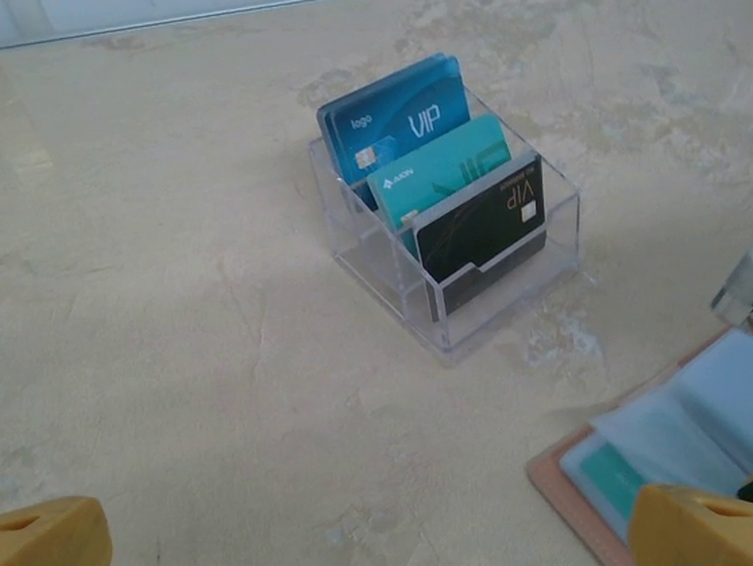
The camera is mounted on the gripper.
**Fingertips: closer than 25 cm to the teal credit card at (607, 476)?
(A) Yes (B) No**
(A)

**Along the gripper's pointing direction, how far is the fingertip plane from the card holder at (688, 434)?
(A) 12.4 cm (B) 24.5 cm**
(A)

**teleop check: sideways distance from claw to the card holder at (688, 434)?
(A) left: 15.0 cm (B) right: 15.0 cm**
(B)

